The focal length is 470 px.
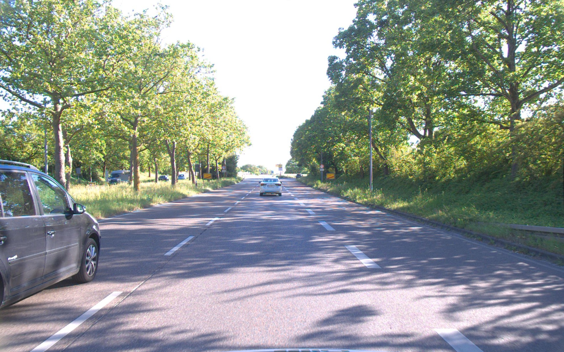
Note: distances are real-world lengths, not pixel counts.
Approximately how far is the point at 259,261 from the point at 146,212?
13832mm

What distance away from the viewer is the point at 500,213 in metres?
14.3

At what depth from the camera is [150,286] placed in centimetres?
704

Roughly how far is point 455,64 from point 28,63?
1813cm

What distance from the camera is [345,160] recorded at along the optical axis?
189ft

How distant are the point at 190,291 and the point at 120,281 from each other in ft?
4.53

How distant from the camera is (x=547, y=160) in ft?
54.8

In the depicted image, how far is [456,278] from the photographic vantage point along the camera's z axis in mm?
7669

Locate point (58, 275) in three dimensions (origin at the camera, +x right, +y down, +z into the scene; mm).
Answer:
(-2786, 1193, 5784)

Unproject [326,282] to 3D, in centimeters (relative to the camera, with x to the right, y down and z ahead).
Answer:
(61, 161, 729)

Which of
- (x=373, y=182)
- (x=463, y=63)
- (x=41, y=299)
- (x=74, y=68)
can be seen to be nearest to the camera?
(x=41, y=299)

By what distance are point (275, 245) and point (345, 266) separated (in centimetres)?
289

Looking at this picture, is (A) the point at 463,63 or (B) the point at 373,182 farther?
(B) the point at 373,182

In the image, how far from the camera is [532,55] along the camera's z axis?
59.8 ft

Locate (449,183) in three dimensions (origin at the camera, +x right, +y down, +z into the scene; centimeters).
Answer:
(891, 53, 2585)

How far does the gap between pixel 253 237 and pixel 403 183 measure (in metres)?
23.2

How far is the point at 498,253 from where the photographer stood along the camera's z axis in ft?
34.1

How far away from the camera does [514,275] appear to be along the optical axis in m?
8.02

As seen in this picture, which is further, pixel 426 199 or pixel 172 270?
pixel 426 199

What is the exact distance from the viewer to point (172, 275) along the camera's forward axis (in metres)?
7.76

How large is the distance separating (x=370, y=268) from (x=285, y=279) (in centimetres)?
183

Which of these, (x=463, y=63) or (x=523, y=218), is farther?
(x=463, y=63)

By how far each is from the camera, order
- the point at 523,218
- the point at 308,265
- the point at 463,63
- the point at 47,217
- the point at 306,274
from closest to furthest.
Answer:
the point at 47,217 < the point at 306,274 < the point at 308,265 < the point at 523,218 < the point at 463,63
